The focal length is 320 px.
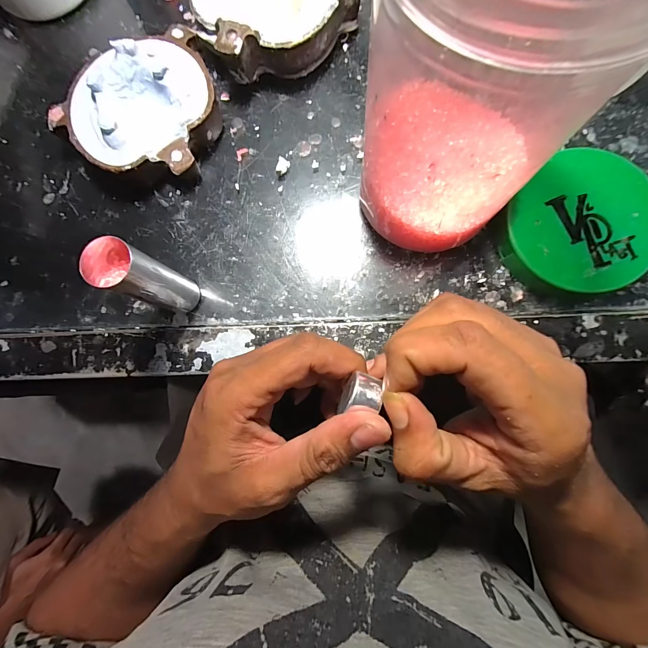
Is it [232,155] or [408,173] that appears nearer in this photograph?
[408,173]

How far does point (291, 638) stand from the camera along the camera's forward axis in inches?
6.17

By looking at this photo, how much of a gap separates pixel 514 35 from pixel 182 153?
20.0 cm

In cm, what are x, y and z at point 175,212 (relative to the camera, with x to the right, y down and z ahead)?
(-10.8, -8.1, 23.3)

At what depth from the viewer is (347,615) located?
177mm

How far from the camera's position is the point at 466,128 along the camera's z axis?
0.610ft

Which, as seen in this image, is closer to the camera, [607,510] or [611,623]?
[607,510]

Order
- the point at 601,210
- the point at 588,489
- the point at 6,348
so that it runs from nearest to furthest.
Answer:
1. the point at 588,489
2. the point at 601,210
3. the point at 6,348

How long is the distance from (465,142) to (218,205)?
166 millimetres

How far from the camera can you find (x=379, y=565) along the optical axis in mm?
203

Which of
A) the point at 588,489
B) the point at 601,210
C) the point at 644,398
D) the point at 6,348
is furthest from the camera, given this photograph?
the point at 644,398

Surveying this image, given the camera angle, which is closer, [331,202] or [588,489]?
[588,489]

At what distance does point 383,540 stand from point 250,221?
0.788 ft

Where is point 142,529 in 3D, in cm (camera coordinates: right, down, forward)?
(-11.5, 13.0, 20.3)

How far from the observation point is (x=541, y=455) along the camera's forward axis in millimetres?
116

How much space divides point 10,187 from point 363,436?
12.23 inches

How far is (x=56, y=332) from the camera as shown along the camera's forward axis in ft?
0.755

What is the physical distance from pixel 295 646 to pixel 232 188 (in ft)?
0.886

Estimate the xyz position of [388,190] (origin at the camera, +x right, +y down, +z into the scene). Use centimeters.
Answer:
(3.7, -7.6, 18.2)

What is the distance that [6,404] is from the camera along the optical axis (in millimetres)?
1090

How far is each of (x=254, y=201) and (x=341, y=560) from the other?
0.825 ft

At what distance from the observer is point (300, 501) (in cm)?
25.3

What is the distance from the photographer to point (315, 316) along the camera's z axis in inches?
8.72
